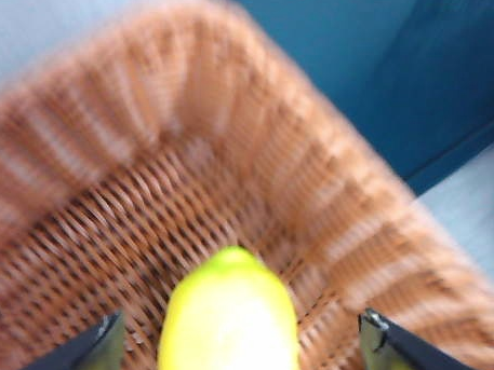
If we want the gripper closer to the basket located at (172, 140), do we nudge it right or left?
Left.
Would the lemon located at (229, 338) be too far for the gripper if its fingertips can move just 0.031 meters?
Yep.
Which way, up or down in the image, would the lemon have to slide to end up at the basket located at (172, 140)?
Up.
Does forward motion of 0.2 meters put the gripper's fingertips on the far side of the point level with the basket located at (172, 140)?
Yep.
